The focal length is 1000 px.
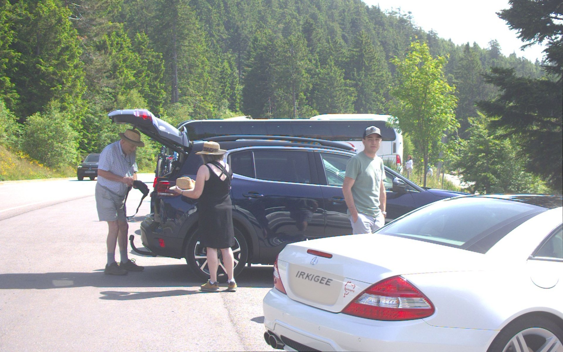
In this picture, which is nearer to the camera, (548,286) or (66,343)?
(548,286)

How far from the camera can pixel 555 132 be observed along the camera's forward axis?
20536 mm

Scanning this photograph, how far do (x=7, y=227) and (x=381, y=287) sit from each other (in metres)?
14.2

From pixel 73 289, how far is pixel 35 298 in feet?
1.88

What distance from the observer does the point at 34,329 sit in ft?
27.7

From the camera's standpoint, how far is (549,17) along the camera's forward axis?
19753 millimetres

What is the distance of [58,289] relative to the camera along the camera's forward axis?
10.7 m

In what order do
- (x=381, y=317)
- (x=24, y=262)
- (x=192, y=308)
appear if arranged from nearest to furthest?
(x=381, y=317) < (x=192, y=308) < (x=24, y=262)

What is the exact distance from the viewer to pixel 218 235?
10540 mm

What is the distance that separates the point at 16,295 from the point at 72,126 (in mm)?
64011

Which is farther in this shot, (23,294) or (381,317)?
(23,294)

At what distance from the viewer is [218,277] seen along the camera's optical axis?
1057cm

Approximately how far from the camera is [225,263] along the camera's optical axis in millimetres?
10801

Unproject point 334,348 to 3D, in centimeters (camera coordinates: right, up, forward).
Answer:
(30, -98, 563)

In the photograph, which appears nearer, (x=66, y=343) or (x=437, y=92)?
(x=66, y=343)

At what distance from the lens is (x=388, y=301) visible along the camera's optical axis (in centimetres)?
540

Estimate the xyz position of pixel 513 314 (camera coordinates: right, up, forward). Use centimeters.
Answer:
(128, -77, 550)

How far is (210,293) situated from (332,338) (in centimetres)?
508

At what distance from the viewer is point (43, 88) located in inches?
3119

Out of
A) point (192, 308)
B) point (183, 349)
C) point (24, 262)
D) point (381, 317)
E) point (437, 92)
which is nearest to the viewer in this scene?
point (381, 317)

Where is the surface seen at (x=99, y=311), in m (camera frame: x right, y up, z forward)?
(-1.69, -1.29, 9.43)

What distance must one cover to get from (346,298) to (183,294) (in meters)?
5.09

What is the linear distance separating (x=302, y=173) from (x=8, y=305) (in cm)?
420
